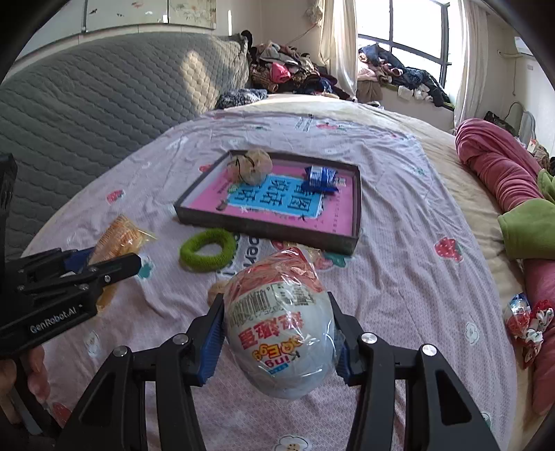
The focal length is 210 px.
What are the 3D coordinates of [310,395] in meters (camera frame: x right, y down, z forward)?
(0.032, 0.140, 0.157)

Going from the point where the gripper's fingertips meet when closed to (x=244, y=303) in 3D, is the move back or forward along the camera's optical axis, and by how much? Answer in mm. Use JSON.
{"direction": "back", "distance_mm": 45}

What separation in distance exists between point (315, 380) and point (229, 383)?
136 millimetres

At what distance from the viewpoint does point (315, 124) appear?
0.69 m

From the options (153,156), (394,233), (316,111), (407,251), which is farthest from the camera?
(316,111)

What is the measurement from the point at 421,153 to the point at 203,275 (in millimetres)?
739

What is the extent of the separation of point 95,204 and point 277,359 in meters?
0.56

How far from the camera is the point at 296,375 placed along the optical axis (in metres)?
0.07

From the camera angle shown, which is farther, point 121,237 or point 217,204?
point 217,204

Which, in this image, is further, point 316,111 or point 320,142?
point 316,111

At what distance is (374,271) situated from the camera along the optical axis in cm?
26.1

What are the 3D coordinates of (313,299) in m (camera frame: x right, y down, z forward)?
(0.016, 0.023, 0.084)

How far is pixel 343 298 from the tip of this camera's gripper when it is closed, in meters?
0.13

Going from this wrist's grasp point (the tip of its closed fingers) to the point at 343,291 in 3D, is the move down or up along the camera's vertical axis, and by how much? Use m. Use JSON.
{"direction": "down", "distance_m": 0.021}

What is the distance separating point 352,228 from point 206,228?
9.18 inches

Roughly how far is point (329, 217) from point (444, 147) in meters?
0.91

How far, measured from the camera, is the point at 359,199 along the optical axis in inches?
13.17

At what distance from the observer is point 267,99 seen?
1.20 meters

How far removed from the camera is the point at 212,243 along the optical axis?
31.0 cm

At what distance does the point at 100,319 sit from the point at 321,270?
0.31 metres

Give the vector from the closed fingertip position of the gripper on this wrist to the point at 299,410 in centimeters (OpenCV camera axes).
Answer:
(2.1, 11.5, 1.8)

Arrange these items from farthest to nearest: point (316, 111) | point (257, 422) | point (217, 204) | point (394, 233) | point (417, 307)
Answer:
point (316, 111) → point (217, 204) → point (394, 233) → point (417, 307) → point (257, 422)

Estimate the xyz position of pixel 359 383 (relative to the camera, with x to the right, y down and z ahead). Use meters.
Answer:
(0.030, 0.051, 0.060)

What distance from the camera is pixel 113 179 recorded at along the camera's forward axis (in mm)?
458

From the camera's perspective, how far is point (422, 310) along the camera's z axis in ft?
0.69

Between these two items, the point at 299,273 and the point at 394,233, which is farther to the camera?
the point at 394,233

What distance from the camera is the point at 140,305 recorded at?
225 millimetres
